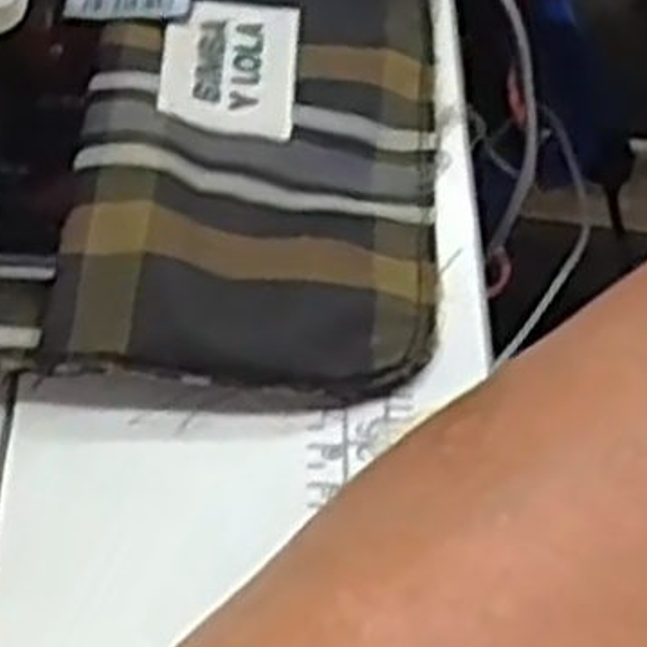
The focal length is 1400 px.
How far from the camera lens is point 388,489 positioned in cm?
25.0

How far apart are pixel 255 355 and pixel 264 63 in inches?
3.59

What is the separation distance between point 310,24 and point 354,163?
0.048m

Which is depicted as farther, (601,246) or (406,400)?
(601,246)

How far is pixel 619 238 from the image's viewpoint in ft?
3.290

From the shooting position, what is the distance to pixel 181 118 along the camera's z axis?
1.130 feet

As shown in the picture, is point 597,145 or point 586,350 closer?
point 586,350

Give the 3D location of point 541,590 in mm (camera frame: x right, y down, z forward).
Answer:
(34, 41, 222)

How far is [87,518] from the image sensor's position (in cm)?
29.3

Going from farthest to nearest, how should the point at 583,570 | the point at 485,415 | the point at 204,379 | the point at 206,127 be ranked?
the point at 206,127, the point at 204,379, the point at 485,415, the point at 583,570

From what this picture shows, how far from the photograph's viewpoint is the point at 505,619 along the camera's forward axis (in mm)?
220

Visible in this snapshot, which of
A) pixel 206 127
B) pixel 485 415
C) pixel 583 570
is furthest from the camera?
pixel 206 127

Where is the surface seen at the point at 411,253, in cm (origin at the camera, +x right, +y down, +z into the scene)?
(2.1, -1.7, 33.6)

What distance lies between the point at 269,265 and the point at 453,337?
45 mm

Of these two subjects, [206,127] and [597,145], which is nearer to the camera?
[206,127]

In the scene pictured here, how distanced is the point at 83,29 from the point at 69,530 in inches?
5.66

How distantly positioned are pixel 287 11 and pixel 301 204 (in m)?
0.064

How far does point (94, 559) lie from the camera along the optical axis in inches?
11.32

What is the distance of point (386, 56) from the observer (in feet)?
1.218

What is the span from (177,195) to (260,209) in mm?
21

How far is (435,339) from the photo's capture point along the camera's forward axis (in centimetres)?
32.3

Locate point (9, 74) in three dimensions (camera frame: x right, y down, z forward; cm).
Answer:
(-8.4, -6.7, 36.8)

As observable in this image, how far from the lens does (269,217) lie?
0.333 metres
